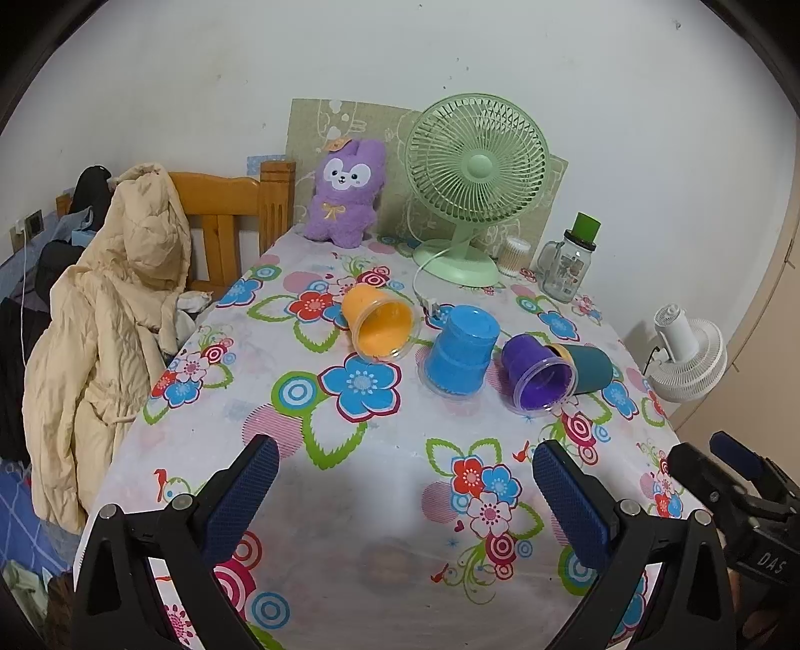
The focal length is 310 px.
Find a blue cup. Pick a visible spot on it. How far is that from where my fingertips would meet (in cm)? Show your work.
Where the fingertips would meet: at (402, 429), depth ≈ 13.1 cm
Blue cup: at (456, 364), depth ≈ 29.7 cm
Ahead = object depth − fingertip depth = 29.7 − 13.1 = 16.6 cm
Right of the fingertips ≈ 5.2 cm
Down from the fingertips ≈ -2.0 cm
Total distance = √(ahead² + right² + down²) = √(16.6² + 5.2² + (-2.0)²) = 17.5 cm
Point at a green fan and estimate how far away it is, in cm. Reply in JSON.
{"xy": [476, 154], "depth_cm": 35.7}
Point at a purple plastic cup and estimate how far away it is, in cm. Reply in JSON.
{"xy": [520, 357], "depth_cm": 32.0}
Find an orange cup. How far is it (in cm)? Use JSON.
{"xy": [390, 312], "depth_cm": 36.8}
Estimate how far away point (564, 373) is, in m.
0.32
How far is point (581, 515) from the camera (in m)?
0.07
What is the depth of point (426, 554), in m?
0.19
